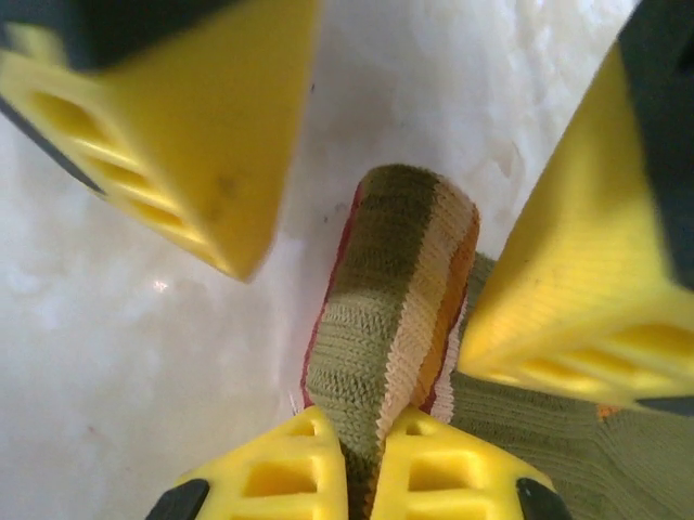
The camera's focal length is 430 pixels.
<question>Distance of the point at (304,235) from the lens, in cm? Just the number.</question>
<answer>11.3</answer>
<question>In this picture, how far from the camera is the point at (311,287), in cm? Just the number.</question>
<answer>11.1</answer>
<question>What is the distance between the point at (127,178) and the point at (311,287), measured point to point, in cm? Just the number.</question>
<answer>5.8</answer>
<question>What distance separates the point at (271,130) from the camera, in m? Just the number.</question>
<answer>0.071</answer>
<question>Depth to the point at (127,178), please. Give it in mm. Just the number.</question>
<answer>61</answer>
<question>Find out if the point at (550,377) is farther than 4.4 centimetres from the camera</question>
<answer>yes</answer>
